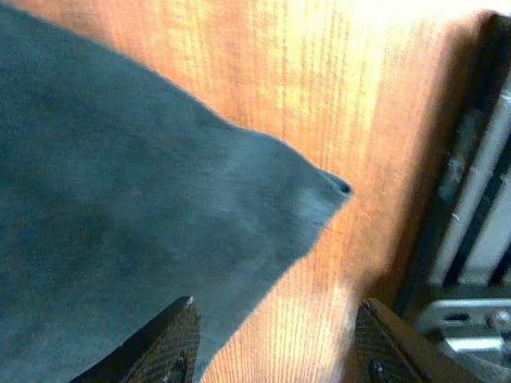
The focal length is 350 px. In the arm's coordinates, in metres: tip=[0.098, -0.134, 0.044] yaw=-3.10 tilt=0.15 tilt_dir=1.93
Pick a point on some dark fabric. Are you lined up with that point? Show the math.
Dark fabric: at (119, 205)
Going straight down, the gripper lands at: (270, 199)
Error right in the picture ≈ -0.060 m
Error up in the picture ≈ -0.002 m
Picture right, in the arm's axes = (cos(yaw), sin(yaw)) = (cos(-3.10), sin(-3.10)) = (-0.999, -0.042)
Picture up, in the arm's axes = (-sin(yaw), cos(yaw)) = (0.042, -0.999)
Move = error right × picture right + error up × picture up = -0.060 × (-0.999, -0.042) + (-0.002) × (0.042, -0.999) = (0.060, 0.005) m
New position = tip + move = (0.098, -0.134) + (0.060, 0.005) = (0.158, -0.129) m
Distance to move = √(0.060² + 0.005²) = 0.060 m
Lined up (within 0.02 m)? 0.060 ≥ 0.02, so no
